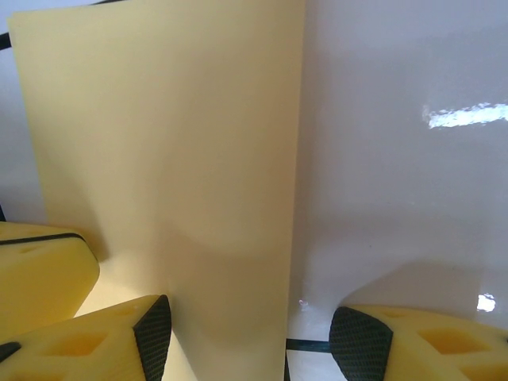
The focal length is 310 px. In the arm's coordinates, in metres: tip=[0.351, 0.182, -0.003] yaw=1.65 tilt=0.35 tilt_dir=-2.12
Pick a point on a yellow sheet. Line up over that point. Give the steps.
Yellow sheet: pixel (161, 102)
Going straight down, the gripper lands at: (260, 309)
Error right in the picture: about -0.024 m
Error up in the picture: about 0.060 m
Picture right, in the arm's axes = (cos(yaw), sin(yaw)) = (cos(1.65), sin(1.65)) = (-0.079, 0.997)
Picture up, in the arm's axes = (-sin(yaw), cos(yaw)) = (-0.997, -0.079)
Move = error right * picture right + error up * picture up = -0.024 * (-0.079, 0.997) + 0.060 * (-0.997, -0.079) = (-0.058, -0.029) m
New position = tip + move = (0.351, 0.182) + (-0.058, -0.029) = (0.293, 0.153) m
Distance to move = sqrt((-0.058)^2 + (-0.029)^2) = 0.065 m
Already lined up (within 0.02 m)? 0.065 >= 0.02, so no
